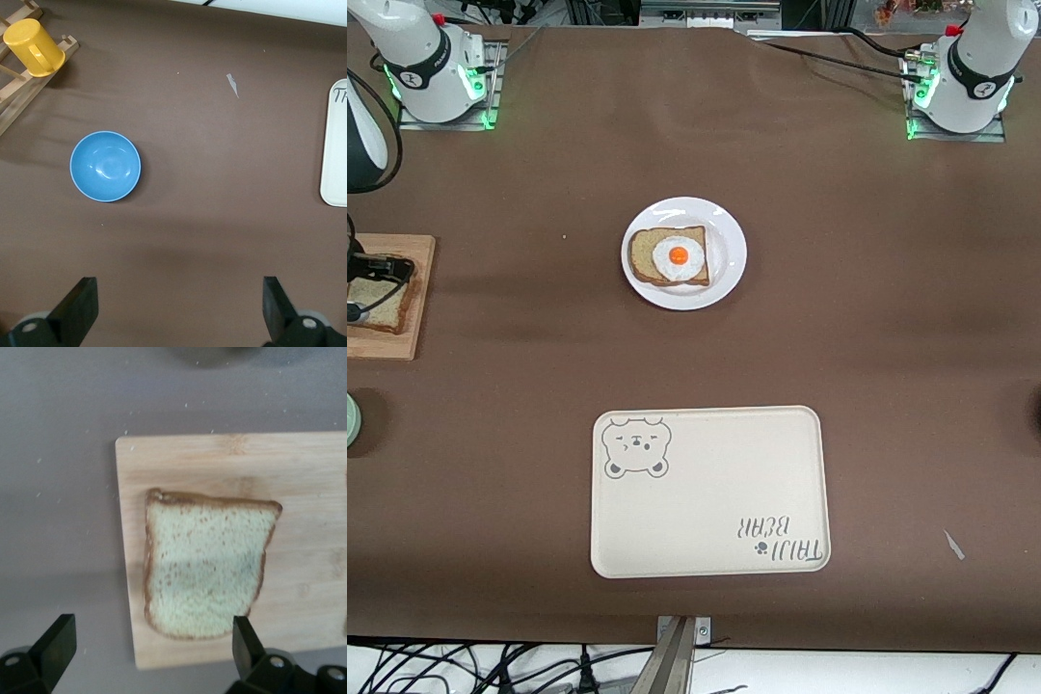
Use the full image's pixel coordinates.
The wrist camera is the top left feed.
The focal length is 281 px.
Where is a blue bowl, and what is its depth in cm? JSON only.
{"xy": [105, 166], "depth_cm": 56.7}
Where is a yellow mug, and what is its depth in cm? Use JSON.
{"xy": [33, 47], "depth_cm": 46.4}
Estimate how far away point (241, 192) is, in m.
0.585
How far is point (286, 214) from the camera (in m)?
0.588
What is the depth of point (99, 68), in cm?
57.4
